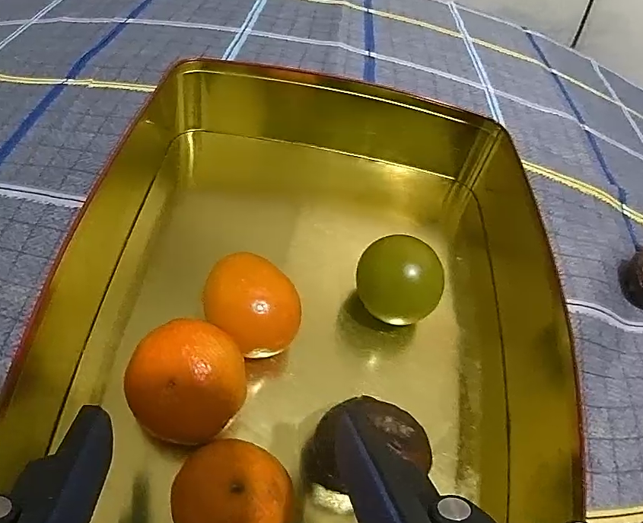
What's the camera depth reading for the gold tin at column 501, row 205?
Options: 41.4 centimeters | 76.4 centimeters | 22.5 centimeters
22.5 centimeters

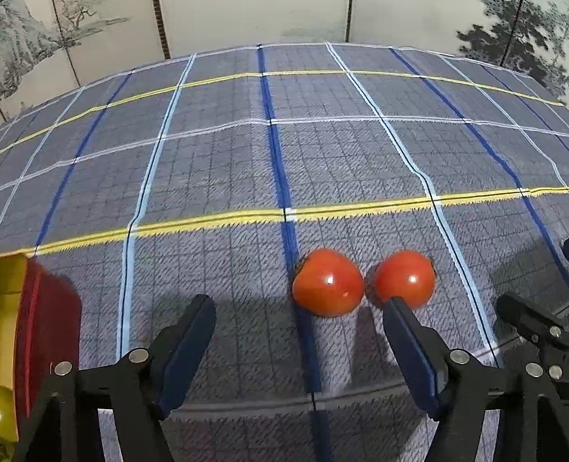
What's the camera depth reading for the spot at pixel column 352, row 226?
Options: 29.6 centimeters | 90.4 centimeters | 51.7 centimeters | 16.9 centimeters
16.9 centimeters

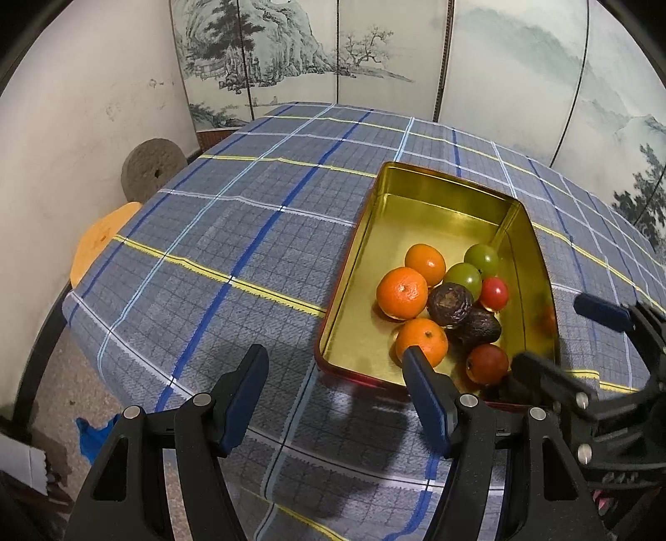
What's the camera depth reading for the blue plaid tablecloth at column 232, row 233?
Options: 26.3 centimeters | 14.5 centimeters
26.3 centimeters

